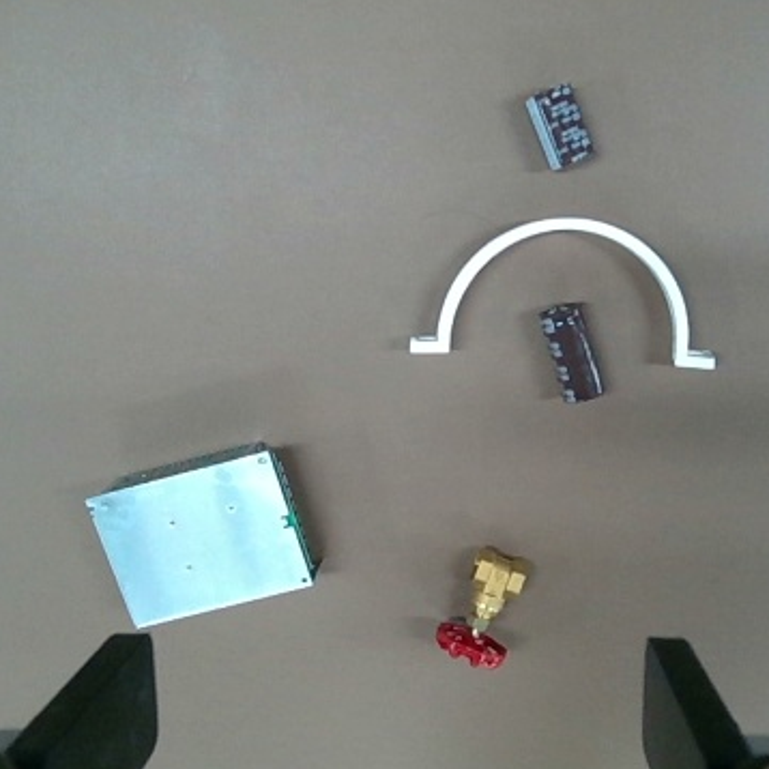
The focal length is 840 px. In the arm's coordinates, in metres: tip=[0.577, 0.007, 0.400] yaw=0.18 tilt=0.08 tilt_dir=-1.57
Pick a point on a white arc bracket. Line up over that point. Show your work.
White arc bracket: at (424, 346)
Going straight down, the gripper lands at: (445, 360)
Gap right in the image: about -0.013 m
Gap up in the image: about 0.014 m
Image right, in the arm's axes = (cos(yaw), sin(yaw)) = (cos(0.18), sin(0.18)) = (0.984, 0.179)
Image up, in the arm's axes = (-sin(yaw), cos(yaw)) = (-0.179, 0.984)
Move = gap right * image right + gap up * image up = -0.013 * (0.984, 0.179) + 0.014 * (-0.179, 0.984) = (-0.015, 0.011) m
New position = tip + move = (0.577, 0.007) + (-0.015, 0.011) = (0.562, 0.018) m
Distance to move = sqrt((-0.015)^2 + 0.011^2) = 0.019 m
Lined up before moving (within 0.02 m)? 0.019 < 0.02, so yes
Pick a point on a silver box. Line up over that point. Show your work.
Silver box: at (198, 531)
Going straight down, the gripper lands at: (445, 360)
Gap right in the image: about -0.166 m
Gap up in the image: about -0.108 m
Image right, in the arm's axes = (cos(yaw), sin(yaw)) = (cos(0.18), sin(0.18)) = (0.984, 0.179)
Image up, in the arm's axes = (-sin(yaw), cos(yaw)) = (-0.179, 0.984)
Move = gap right * image right + gap up * image up = -0.166 * (0.984, 0.179) + (-0.108) * (-0.179, 0.984) = (-0.144, -0.136) m
New position = tip + move = (0.577, 0.007) + (-0.144, -0.136) = (0.433, -0.129) m
Distance to move = sqrt((-0.144)^2 + (-0.136)^2) = 0.198 m
Lined up before moving (within 0.02 m)? 0.198 >= 0.02, so no
